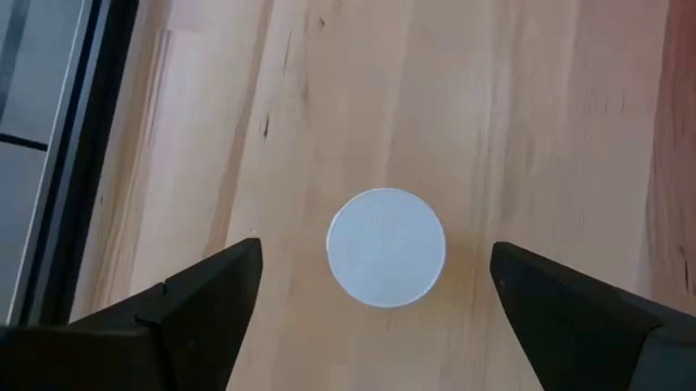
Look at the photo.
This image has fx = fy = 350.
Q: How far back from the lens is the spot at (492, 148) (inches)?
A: 7.7
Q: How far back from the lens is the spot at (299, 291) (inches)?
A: 8.0
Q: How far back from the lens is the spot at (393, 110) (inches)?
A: 8.1
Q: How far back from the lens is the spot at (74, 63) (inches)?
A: 8.9
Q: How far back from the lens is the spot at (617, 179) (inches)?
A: 7.2
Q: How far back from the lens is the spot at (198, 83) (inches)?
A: 8.9
